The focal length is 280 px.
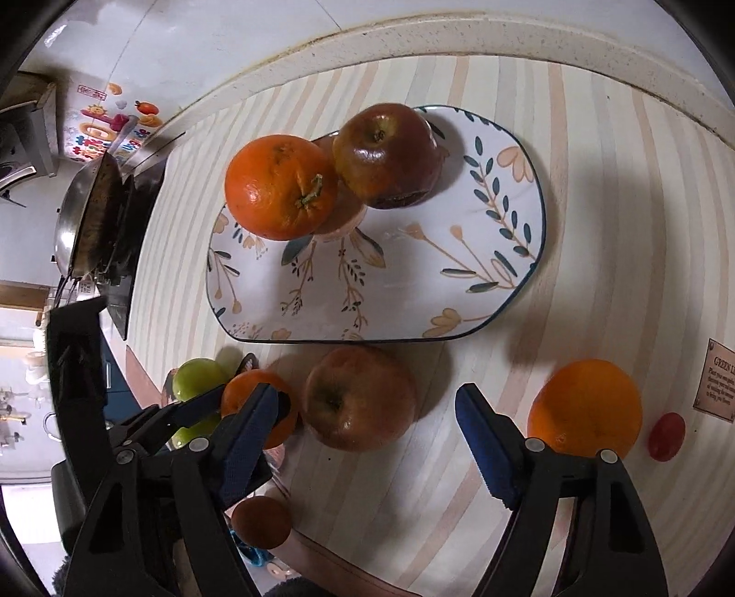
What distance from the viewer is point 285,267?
0.223m

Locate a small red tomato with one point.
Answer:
[666,436]

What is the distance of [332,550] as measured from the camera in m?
0.191

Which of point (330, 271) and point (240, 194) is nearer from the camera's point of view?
point (240, 194)

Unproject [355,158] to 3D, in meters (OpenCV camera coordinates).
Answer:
(-0.005, -0.083, 0.138)

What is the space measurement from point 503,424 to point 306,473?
188mm

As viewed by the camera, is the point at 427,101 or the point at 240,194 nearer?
the point at 240,194

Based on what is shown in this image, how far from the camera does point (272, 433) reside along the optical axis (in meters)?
0.178

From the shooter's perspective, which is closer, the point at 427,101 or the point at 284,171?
the point at 284,171

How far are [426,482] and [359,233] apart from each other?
7.05 inches

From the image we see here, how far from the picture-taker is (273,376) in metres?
0.197

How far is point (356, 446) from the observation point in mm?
131

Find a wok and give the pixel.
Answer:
(87, 221)

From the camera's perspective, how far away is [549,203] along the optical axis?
14.3 centimetres

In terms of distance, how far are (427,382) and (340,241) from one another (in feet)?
0.375

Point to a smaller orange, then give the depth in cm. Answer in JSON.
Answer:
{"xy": [243, 384], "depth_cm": 18.8}

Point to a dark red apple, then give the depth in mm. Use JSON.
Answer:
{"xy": [386, 154], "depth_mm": 130}

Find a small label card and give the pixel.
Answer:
[719, 381]

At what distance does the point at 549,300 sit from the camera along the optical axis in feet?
0.465

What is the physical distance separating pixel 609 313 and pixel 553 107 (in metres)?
0.158

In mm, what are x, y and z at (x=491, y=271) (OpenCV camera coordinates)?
(70, -23, 145)

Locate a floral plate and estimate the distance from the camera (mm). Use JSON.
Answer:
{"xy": [414, 294], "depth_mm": 171}

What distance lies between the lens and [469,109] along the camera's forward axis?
168 mm
